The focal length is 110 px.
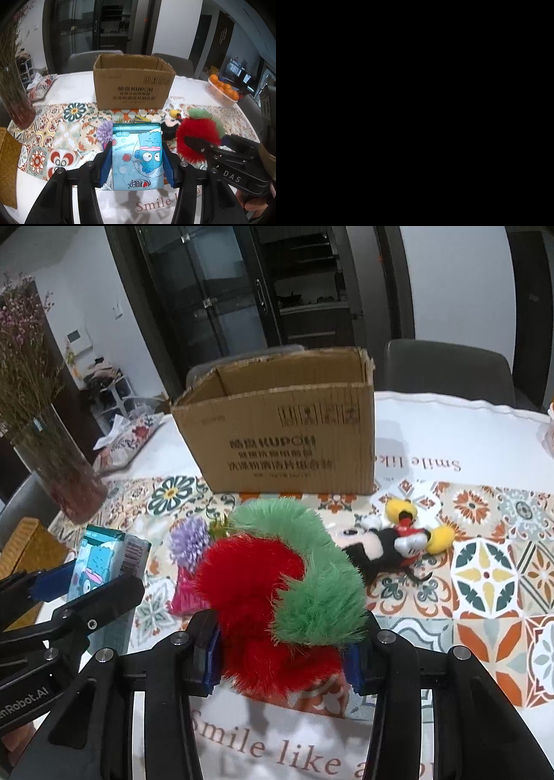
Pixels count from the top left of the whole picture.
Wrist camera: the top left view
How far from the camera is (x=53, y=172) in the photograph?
0.18 metres

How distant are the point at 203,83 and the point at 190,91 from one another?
0.27 metres

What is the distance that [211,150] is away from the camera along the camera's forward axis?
95 mm

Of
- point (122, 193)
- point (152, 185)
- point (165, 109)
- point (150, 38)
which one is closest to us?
point (152, 185)

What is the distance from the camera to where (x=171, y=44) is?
44.61 inches

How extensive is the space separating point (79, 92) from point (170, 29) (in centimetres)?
135.2

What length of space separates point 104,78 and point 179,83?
0.46 metres

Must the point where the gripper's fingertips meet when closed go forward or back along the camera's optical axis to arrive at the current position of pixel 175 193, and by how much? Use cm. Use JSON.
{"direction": "forward", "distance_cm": 6.3}

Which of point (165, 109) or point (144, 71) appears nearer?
point (144, 71)

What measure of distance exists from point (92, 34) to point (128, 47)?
570 mm

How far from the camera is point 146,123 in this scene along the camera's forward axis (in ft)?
0.36

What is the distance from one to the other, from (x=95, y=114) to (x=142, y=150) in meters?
0.27

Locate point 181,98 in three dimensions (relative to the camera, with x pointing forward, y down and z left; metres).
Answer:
(0.458, -0.087, -0.211)

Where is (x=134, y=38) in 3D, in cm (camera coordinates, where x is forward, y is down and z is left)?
(123.0, -114.5, 4.1)

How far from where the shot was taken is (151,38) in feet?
3.48

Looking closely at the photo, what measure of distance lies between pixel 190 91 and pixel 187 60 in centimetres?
33.6

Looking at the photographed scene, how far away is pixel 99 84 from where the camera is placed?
26.6 cm

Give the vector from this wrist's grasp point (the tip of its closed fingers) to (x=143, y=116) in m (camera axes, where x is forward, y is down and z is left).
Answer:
(0.221, -0.038, -0.022)

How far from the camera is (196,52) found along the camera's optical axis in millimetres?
2255

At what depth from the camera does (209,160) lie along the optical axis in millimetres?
86

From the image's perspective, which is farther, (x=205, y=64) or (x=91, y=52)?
(x=205, y=64)

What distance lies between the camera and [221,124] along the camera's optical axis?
0.13 m

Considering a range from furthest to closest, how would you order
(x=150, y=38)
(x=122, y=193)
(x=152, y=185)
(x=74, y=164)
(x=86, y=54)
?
(x=150, y=38) → (x=86, y=54) → (x=74, y=164) → (x=122, y=193) → (x=152, y=185)

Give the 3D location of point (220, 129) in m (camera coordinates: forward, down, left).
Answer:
(0.126, 0.019, -0.129)

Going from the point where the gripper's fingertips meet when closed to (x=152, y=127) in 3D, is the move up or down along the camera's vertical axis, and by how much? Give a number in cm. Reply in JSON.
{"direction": "up", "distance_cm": 2.4}

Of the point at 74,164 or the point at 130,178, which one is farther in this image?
the point at 74,164

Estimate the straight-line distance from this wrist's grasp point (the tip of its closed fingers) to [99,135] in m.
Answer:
0.14
